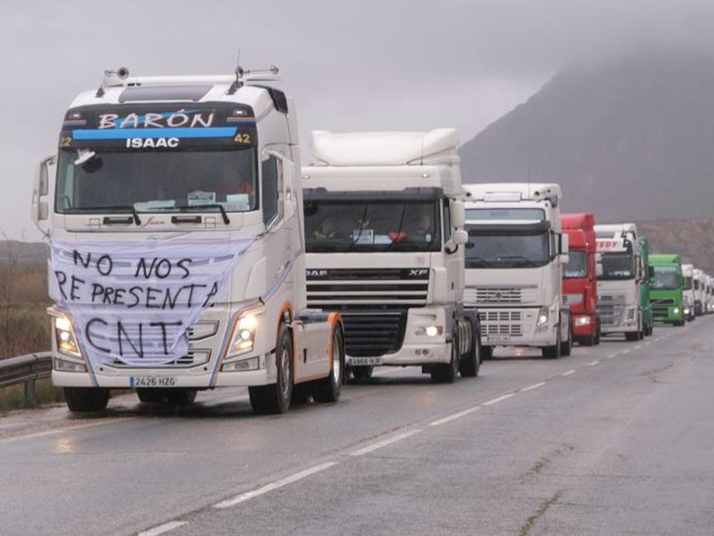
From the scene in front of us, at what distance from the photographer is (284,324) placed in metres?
19.7

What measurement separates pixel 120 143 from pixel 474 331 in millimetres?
12051

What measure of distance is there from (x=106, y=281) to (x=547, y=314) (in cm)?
1958

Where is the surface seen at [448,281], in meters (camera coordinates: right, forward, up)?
(1.41, 26.49, -0.21)

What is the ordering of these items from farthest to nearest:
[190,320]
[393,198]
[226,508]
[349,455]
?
1. [393,198]
2. [190,320]
3. [349,455]
4. [226,508]

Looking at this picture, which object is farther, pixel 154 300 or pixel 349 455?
pixel 154 300

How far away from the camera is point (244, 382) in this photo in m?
18.6

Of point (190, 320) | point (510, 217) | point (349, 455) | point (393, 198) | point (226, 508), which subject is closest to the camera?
point (226, 508)

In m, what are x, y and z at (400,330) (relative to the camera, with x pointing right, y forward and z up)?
(0.64, 25.63, -0.93)

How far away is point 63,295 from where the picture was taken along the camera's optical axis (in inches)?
739

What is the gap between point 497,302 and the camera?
36.5 m

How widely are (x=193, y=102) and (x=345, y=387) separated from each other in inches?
330

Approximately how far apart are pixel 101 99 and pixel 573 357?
74.1ft

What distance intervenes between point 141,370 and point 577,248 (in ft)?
93.8

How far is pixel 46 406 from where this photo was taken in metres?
21.7

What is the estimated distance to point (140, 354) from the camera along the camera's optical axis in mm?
18585

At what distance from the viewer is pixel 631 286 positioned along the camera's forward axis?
55.2 metres

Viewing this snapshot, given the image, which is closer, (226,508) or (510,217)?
(226,508)

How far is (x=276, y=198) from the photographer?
1920cm

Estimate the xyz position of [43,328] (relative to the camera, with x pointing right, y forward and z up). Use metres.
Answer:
(-4.81, 26.56, -0.92)

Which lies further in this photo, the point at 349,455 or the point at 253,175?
the point at 253,175

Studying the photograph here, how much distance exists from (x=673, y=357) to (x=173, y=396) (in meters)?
20.1

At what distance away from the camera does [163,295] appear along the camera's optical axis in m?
18.5
